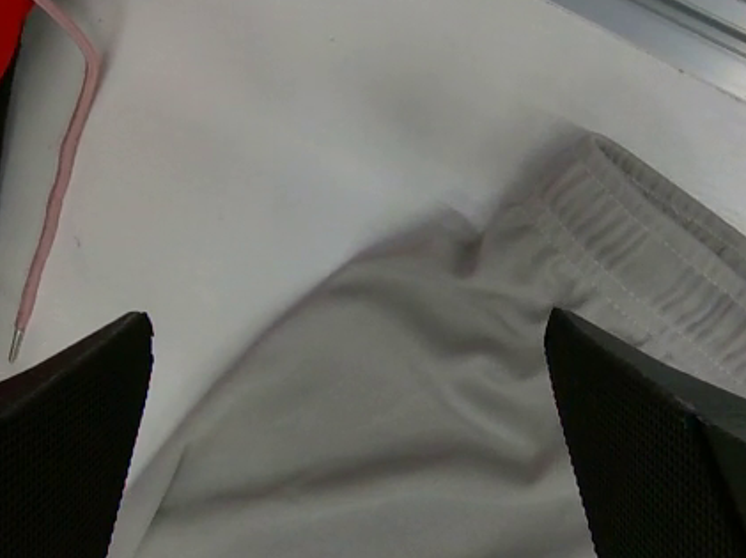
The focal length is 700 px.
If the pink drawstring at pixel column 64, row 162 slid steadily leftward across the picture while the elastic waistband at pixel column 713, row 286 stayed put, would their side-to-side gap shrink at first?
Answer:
no
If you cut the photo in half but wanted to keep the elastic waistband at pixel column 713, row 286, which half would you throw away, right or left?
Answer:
left
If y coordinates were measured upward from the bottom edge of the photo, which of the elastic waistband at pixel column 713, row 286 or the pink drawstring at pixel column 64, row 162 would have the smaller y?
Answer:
the elastic waistband
